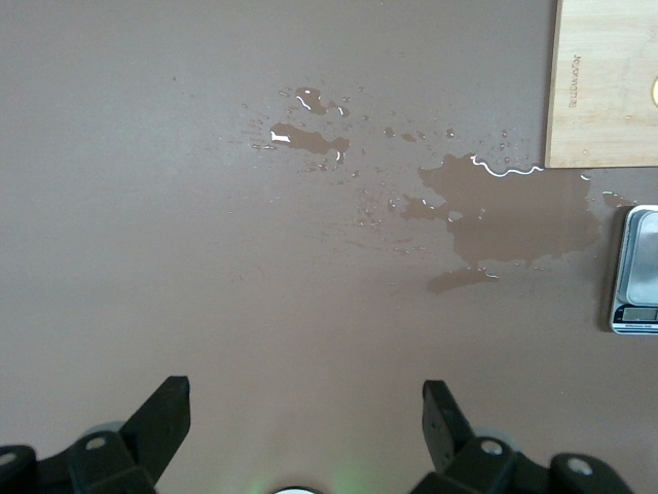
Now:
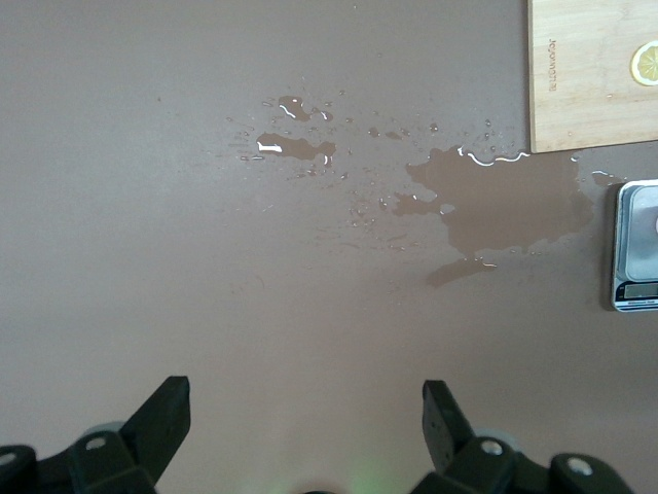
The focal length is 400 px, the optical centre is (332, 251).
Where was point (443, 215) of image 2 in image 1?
[451, 222]
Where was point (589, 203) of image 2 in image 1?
[597, 223]
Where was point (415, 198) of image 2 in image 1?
[424, 202]
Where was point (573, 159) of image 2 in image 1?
[585, 177]
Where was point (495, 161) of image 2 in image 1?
[507, 172]
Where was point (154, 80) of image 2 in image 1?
[171, 59]
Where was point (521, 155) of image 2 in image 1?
[534, 169]
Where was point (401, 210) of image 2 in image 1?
[409, 213]
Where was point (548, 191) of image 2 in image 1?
[557, 208]
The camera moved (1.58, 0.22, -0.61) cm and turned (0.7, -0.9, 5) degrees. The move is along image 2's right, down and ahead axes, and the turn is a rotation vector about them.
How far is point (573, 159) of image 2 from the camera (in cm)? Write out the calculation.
In image 1: (585, 177)
Lens distortion: small
With the camera's turn undone = (585, 177) rotated by (-0.7, 0.9, -5) degrees = (586, 159)
Disparity in x = 586 - 573 = 13 px
Pixels from centre = 586 - 332 = 254 px
Depth = (focal length · move right - pixels from centre · move ahead) / disparity = (400 · 1.58 - 254 · (-0.61)) / 13 = (632 - (-154.94)) / 13 = 786.94 / 13 = 60.5 cm
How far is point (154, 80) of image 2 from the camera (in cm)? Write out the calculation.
In image 1: (171, 59)
Lens distortion: small
With the camera's turn undone = (171, 59) rotated by (-0.7, 0.9, -5) degrees = (163, 80)
Disparity in x = 163 - 154 = 9 px, too small to triangulate
Estimated depth ≈ 58.1 cm
